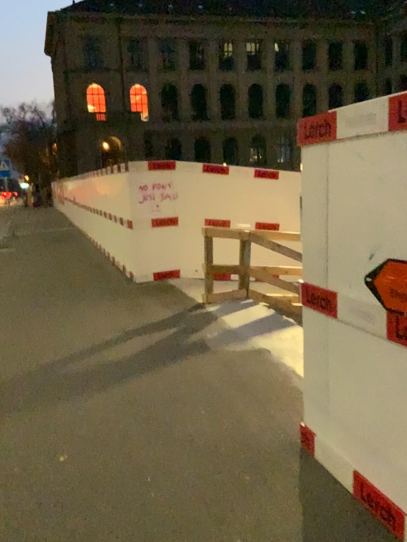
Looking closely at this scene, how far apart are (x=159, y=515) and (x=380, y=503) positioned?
1.16 meters

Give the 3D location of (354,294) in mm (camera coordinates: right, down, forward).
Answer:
(803, 128, 3267)

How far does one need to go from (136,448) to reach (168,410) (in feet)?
2.05

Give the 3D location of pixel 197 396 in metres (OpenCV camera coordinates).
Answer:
(-0.05, 1.01, 4.95)

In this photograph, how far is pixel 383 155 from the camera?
2868 millimetres

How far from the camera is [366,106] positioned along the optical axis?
2.95m

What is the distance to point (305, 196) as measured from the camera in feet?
11.8

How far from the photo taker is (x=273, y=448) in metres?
4.02

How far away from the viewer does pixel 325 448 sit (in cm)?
365

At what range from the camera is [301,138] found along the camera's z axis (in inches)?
138

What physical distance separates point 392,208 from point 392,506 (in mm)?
1485

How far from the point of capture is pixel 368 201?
304 centimetres

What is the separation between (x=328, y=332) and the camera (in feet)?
11.8

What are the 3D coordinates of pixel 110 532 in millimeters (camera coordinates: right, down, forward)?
(-477, 1348, 3161)

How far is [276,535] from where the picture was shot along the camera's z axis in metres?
3.05
